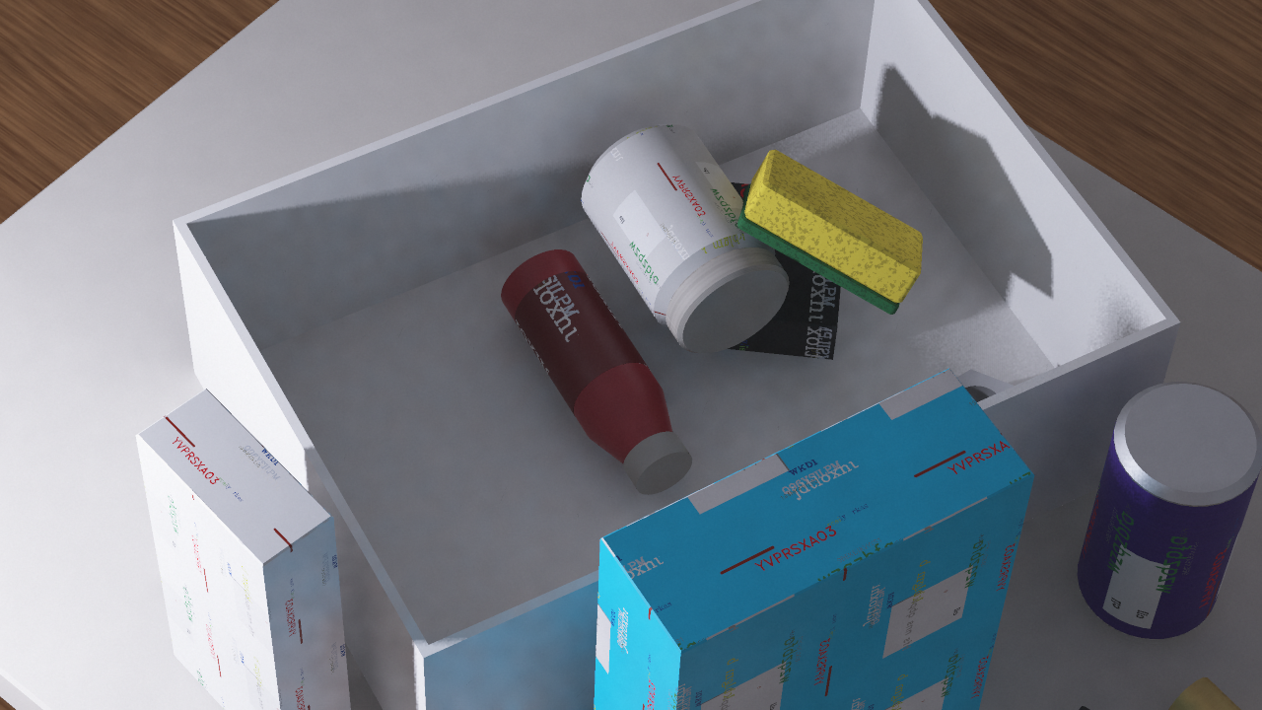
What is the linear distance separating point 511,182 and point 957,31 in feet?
4.628

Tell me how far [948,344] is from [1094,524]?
158mm

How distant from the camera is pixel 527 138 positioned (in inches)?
59.87

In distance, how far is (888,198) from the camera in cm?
161.0

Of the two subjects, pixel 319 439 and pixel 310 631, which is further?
pixel 319 439

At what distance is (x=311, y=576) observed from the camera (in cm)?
129.8

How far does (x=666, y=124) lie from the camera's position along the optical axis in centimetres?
151.8

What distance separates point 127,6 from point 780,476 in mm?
1758

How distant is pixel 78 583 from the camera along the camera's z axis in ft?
4.810

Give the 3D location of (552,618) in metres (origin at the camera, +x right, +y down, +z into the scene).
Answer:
(-0.033, 0.112, 1.340)

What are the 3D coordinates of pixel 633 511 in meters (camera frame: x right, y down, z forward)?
(0.001, 0.074, 1.494)

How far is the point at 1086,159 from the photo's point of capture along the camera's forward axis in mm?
2804

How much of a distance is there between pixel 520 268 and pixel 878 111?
0.222 metres

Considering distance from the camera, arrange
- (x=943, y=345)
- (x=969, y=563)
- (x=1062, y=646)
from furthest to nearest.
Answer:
1. (x=943, y=345)
2. (x=1062, y=646)
3. (x=969, y=563)

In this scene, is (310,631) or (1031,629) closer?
(310,631)

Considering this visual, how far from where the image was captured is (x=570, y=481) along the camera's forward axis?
1503 millimetres

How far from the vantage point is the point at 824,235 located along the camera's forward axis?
1474 millimetres
